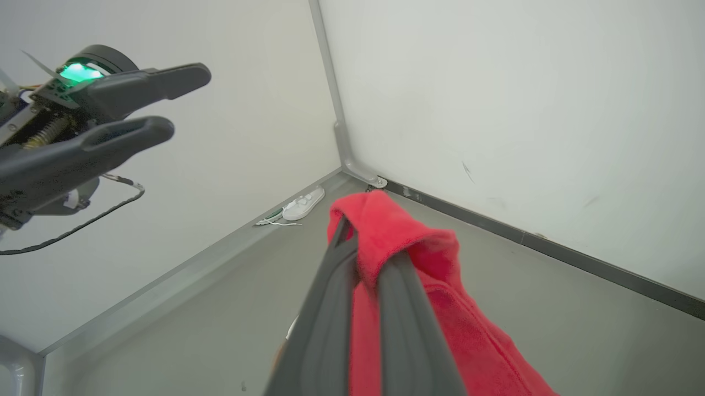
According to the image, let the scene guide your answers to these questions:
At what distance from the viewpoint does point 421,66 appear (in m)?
0.609

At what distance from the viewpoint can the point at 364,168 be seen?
97.0cm

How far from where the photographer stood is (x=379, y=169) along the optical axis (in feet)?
3.019

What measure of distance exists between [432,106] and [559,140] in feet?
0.881

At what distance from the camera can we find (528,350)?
48.6 cm

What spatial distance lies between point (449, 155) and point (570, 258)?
354mm

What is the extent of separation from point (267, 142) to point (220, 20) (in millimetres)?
299

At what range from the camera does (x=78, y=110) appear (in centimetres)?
14.2

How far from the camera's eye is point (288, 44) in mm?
706

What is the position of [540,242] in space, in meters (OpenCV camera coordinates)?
(0.440, 0.109, 0.627)

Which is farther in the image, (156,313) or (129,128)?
(156,313)

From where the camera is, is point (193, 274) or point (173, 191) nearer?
point (173, 191)

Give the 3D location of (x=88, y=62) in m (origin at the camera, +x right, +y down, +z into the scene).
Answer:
(-0.152, -0.077, 0.150)

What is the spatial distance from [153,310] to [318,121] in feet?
2.312

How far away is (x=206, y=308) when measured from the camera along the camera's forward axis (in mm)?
698

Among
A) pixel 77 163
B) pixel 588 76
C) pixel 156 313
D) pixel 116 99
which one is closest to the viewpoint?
pixel 77 163

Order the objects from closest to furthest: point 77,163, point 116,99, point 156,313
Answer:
point 77,163 < point 116,99 < point 156,313

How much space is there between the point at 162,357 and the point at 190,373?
0.326 feet

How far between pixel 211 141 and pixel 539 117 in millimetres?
708

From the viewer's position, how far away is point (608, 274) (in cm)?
54.5

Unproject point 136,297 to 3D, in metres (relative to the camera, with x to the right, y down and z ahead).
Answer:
(-0.555, 0.263, 0.684)

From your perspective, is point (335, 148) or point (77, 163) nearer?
point (77, 163)

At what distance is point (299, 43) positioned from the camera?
724mm
